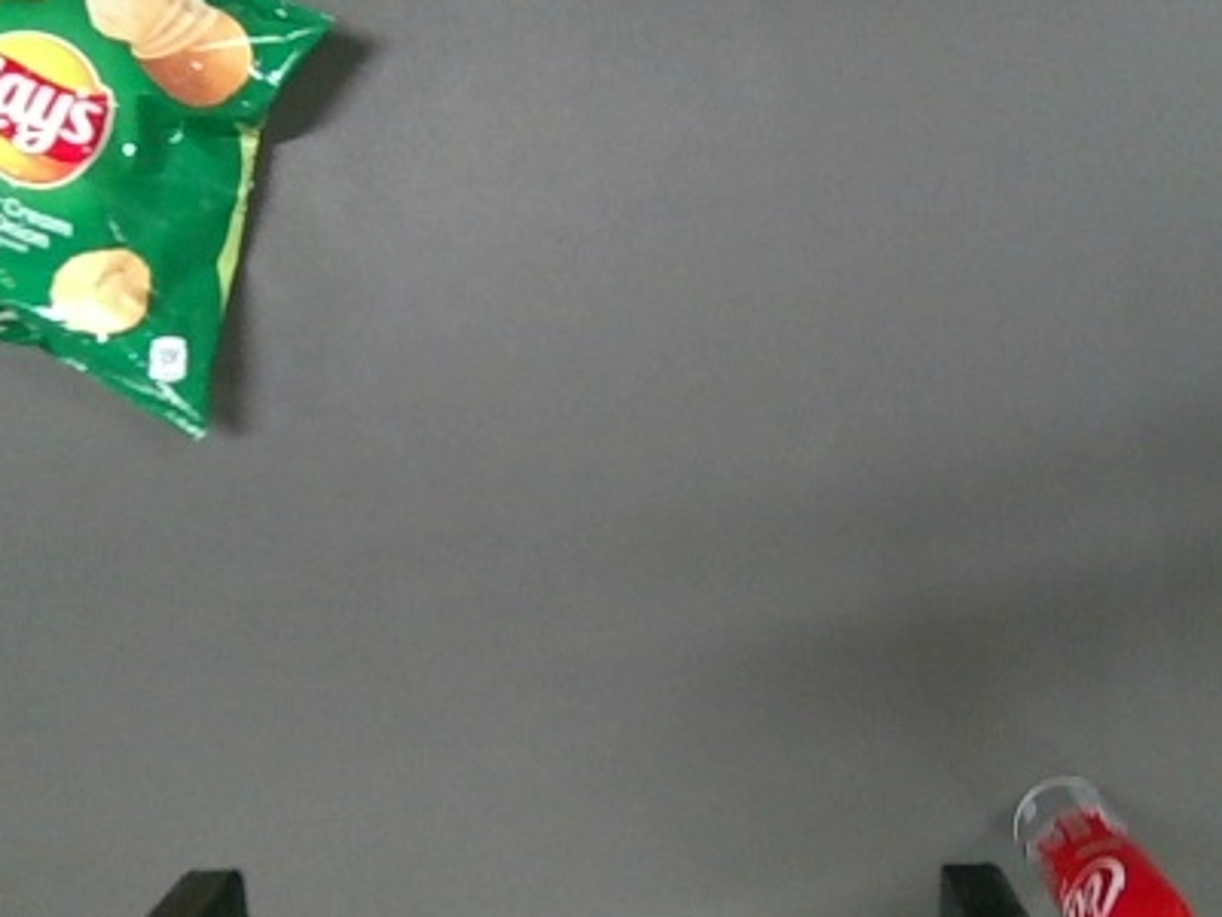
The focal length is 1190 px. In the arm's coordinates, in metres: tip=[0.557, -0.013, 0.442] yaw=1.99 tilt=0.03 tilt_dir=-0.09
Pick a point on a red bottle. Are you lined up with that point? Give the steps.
Red bottle: at (1125, 915)
Spot straight below the gripper: (653, 429)
Gap right in the image ≈ 0.207 m
Gap up in the image ≈ -0.202 m
Image right, in the arm's axes = (cos(yaw), sin(yaw)) = (cos(1.99), sin(1.99)) = (-0.407, 0.913)
Image up, in the arm's axes = (-sin(yaw), cos(yaw)) = (-0.913, -0.407)
Move = gap right · image right + gap up · image up = 0.207 · (-0.407, 0.913) + (-0.202) · (-0.913, -0.407) = (0.100, 0.271) m
Goal = tip + move = (0.557, -0.013) + (0.100, 0.271) = (0.657, 0.258) m
Distance to move = √(0.100² + 0.271²) = 0.289 m
Lined up (within 0.02 m)? 0.289 ≥ 0.02, so no
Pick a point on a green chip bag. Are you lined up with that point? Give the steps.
Green chip bag: at (90, 132)
Spot straight below the gripper: (653, 429)
Gap right in the image ≈ -0.230 m
Gap up in the image ≈ 0.139 m
Image right, in the arm's axes = (cos(yaw), sin(yaw)) = (cos(1.99), sin(1.99)) = (-0.407, 0.913)
Image up, in the arm's axes = (-sin(yaw), cos(yaw)) = (-0.913, -0.407)
Move = gap right · image right + gap up · image up = -0.230 · (-0.407, 0.913) + 0.139 · (-0.913, -0.407) = (-0.033, -0.267) m
Goal = tip + move = (0.557, -0.013) + (-0.033, -0.267) = (0.524, -0.280) m
Distance to move = √((-0.033)² + (-0.267)²) = 0.269 m
Lined up (within 0.02 m)? 0.269 ≥ 0.02, so no
